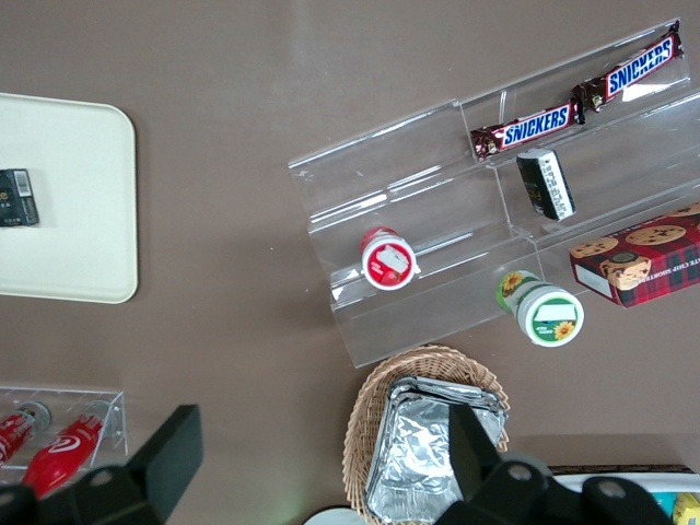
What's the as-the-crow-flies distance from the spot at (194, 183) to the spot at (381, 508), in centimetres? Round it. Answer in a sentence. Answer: The distance separating the spot at (194, 183) and the spot at (381, 508) is roughly 50 centimetres.
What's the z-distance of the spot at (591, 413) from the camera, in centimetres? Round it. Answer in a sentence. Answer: Seen from the camera, the spot at (591, 413) lies at a depth of 66 centimetres.
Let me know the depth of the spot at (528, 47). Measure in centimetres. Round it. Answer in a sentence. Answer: Looking through the camera, the spot at (528, 47) is about 54 centimetres away.
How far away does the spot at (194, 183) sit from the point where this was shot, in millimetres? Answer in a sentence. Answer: From the viewpoint of this photo, the spot at (194, 183) is 568 millimetres away.
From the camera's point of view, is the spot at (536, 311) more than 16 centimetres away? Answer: Yes.
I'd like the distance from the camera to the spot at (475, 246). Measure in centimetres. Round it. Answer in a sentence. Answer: The z-distance from the camera to the spot at (475, 246) is 59 centimetres.
